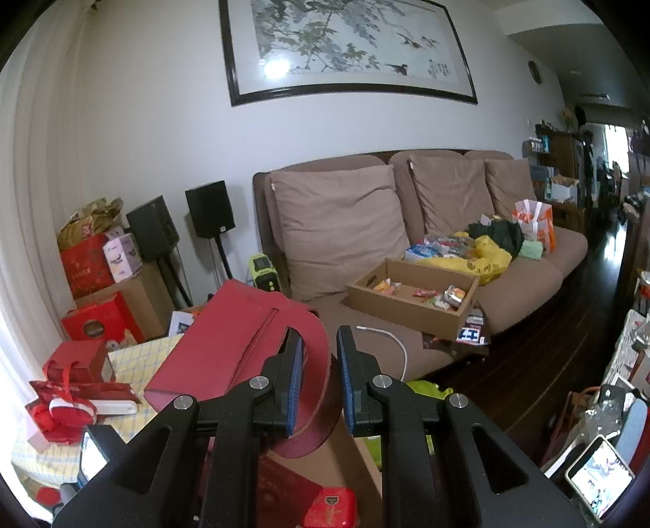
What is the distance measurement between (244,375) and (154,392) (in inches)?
2.45

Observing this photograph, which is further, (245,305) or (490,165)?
(490,165)

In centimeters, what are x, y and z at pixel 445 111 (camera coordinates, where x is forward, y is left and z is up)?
(124.8, -83.4, 104.4)

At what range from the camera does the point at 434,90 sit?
3.893 feet

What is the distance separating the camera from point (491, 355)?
0.906 m

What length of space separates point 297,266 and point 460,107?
1582 mm

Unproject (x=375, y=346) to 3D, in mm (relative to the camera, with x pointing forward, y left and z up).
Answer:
(640, -151, -206)

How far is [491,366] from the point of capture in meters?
0.857

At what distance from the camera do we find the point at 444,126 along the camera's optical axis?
1281mm

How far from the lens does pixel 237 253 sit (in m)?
1.234

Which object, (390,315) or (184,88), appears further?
(184,88)

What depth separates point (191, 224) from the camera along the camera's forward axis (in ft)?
3.665

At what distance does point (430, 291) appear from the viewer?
794 mm

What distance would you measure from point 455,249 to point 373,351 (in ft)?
1.679

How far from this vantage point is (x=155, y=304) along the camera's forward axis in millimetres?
840

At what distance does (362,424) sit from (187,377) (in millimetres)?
99

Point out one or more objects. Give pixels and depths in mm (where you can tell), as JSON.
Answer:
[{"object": "brown sofa", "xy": [379, 245], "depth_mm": 961}, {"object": "framed painting", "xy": [349, 45]}]

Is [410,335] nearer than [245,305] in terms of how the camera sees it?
No
